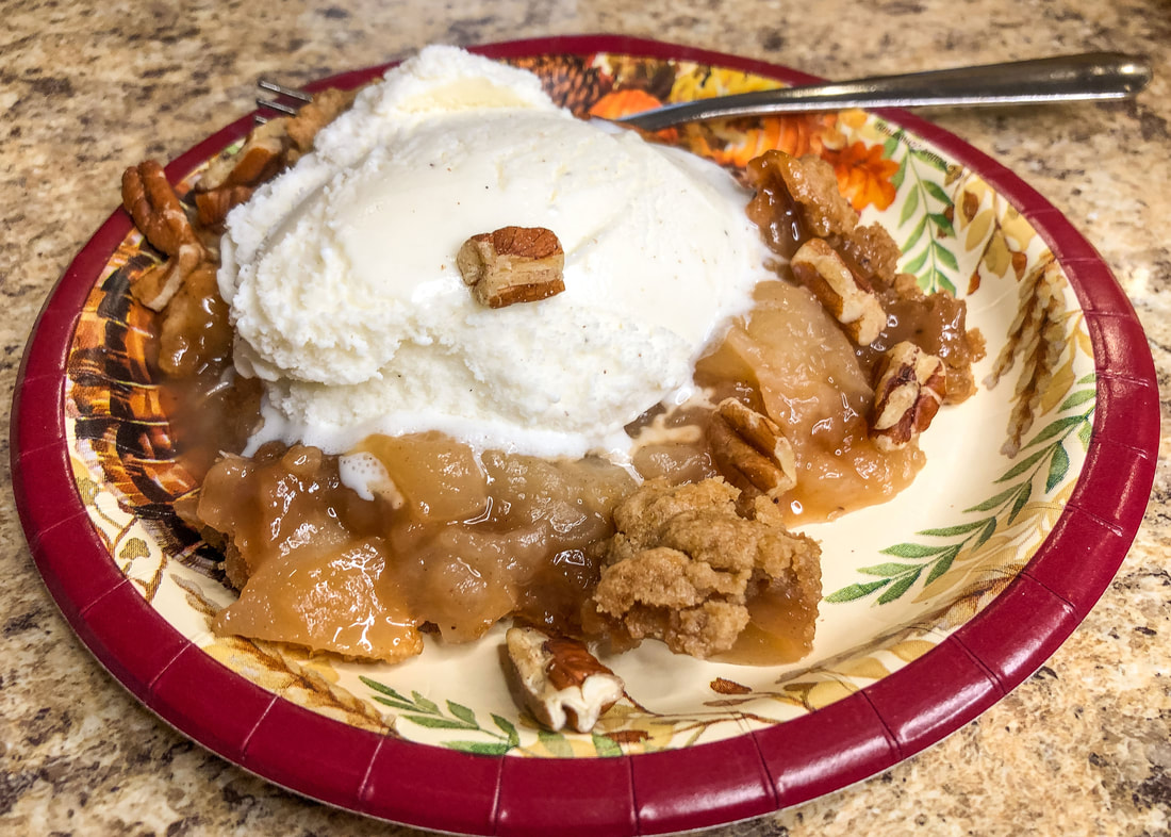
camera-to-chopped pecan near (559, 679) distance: 6.0 inches.
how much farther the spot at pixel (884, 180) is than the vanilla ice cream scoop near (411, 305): 2.5 inches.
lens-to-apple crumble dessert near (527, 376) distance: 6.9 inches.
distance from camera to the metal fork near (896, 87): 9.6 inches.
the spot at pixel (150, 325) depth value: 8.1 inches.
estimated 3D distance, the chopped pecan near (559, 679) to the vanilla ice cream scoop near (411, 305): 2.3 inches.
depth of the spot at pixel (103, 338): 7.7 inches.
